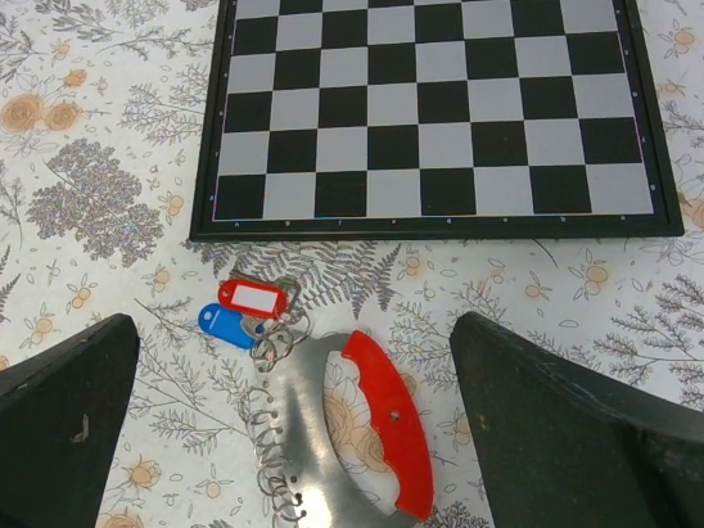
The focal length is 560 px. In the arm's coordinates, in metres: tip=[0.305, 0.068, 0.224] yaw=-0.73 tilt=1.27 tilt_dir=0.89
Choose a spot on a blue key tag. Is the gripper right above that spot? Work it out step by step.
Blue key tag: pixel (217, 320)
Going straight down, the gripper lands at: (352, 415)
Offset right in the picture ≈ -0.089 m
Offset up in the picture ≈ 0.065 m
Picture right, in the arm's axes = (cos(yaw), sin(yaw)) = (cos(-0.73), sin(-0.73)) = (0.745, -0.667)
Picture up, in the arm's axes = (-sin(yaw), cos(yaw)) = (0.667, 0.745)
Move = offset right × picture right + offset up × picture up = -0.089 × (0.745, -0.667) + 0.065 × (0.667, 0.745) = (-0.023, 0.108) m
Goal = tip + move = (0.305, 0.068) + (-0.023, 0.108) = (0.282, 0.176) m
Distance to move = √((-0.023)² + 0.108²) = 0.110 m
Lined up (within 0.02 m)? 0.110 ≥ 0.02, so no
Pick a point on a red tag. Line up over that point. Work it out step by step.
Red tag: pixel (258, 301)
Going straight down, the gripper lands at: (352, 415)
Offset right in the picture ≈ -0.060 m
Offset up in the picture ≈ 0.078 m
Picture right, in the arm's axes = (cos(yaw), sin(yaw)) = (cos(-0.73), sin(-0.73)) = (0.745, -0.667)
Picture up, in the arm's axes = (-sin(yaw), cos(yaw)) = (0.667, 0.745)
Move = offset right × picture right + offset up × picture up = -0.060 × (0.745, -0.667) + 0.078 × (0.667, 0.745) = (0.007, 0.098) m
Goal = tip + move = (0.305, 0.068) + (0.007, 0.098) = (0.312, 0.166) m
Distance to move = √(0.007² + 0.098²) = 0.098 m
Lined up before moving (within 0.02 m)? 0.098 ≥ 0.02, so no
